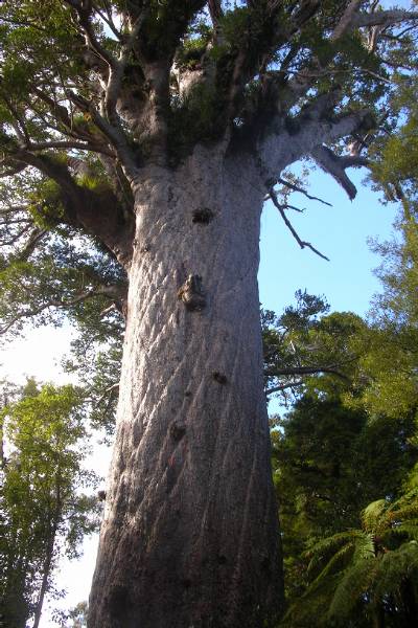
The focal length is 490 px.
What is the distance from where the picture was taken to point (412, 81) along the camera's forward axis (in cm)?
616

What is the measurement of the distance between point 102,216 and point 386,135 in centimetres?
677

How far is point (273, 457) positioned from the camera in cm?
642

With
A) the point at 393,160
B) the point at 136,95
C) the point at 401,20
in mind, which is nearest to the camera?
the point at 393,160

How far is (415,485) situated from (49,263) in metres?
7.41

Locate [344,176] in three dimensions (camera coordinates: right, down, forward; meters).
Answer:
(2.80, -2.85, 10.06)

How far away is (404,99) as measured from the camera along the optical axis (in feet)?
18.5

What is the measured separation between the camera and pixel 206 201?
4832 millimetres

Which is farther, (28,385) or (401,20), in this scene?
(28,385)

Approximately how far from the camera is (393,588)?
187cm

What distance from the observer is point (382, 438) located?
5859 mm

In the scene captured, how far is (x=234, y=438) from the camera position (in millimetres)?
3322

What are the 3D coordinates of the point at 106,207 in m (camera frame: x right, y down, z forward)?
(-1.28, -1.32, 6.04)

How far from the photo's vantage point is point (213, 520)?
9.57 feet

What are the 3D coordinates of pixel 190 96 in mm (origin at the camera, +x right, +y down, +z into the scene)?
(-220, -2610, 5848)

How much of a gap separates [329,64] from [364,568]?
7116 mm

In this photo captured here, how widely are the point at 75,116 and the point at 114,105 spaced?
2.46 meters

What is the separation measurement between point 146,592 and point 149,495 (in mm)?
534

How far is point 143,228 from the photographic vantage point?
4.81m

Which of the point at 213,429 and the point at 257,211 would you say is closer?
the point at 213,429

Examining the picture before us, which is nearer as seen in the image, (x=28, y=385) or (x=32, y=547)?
(x=32, y=547)

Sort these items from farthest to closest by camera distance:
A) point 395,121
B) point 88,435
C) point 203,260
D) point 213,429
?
point 88,435
point 395,121
point 203,260
point 213,429

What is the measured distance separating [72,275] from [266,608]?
23.0 ft
